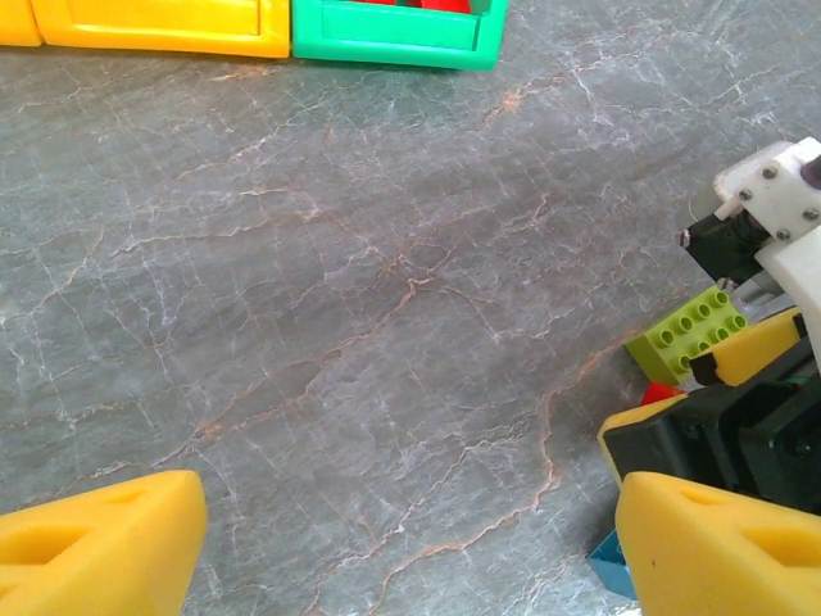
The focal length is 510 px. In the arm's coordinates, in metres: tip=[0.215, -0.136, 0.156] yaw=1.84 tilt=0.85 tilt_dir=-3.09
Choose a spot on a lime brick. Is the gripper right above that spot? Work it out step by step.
Lime brick: pixel (686, 334)
Going straight down, the gripper lands at: (335, 502)
Error right in the picture ~ 0.186 m
Error up in the picture ~ 0.085 m
Picture right, in the arm's axes = (cos(yaw), sin(yaw)) = (cos(1.84), sin(1.84)) = (-0.266, 0.964)
Picture up, in the arm's axes = (-sin(yaw), cos(yaw)) = (-0.964, -0.266)
Move = error right * picture right + error up * picture up = 0.186 * (-0.266, 0.964) + 0.085 * (-0.964, -0.266) = (-0.131, 0.157) m
Goal = tip + move = (0.215, -0.136) + (-0.131, 0.157) = (0.084, 0.021) m
Length of the move = sqrt((-0.131)**2 + 0.157**2) = 0.204 m
Lined up (within 0.02 m)? 0.204 >= 0.02, so no
